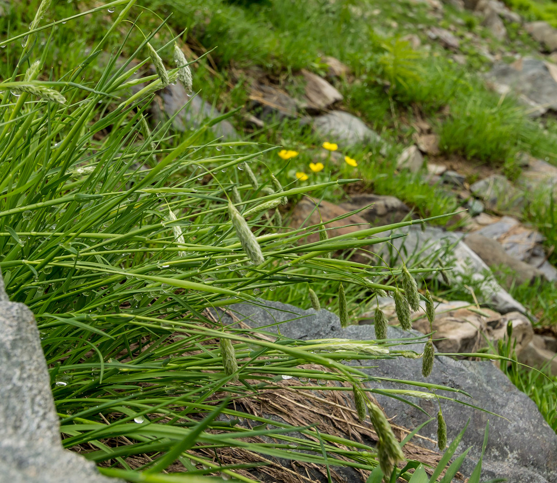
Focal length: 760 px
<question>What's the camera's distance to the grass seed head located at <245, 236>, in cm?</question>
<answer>Close to 61.7 centimetres.</answer>
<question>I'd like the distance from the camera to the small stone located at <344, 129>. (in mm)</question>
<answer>Roughly 1761 millimetres.</answer>
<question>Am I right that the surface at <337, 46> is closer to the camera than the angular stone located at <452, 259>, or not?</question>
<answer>nope</answer>
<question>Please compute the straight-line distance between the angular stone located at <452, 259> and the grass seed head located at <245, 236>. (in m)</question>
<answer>Best guess: 0.805 metres.</answer>
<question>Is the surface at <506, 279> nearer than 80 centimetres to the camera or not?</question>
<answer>nope</answer>
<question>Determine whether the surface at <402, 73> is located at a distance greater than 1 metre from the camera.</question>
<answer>yep</answer>
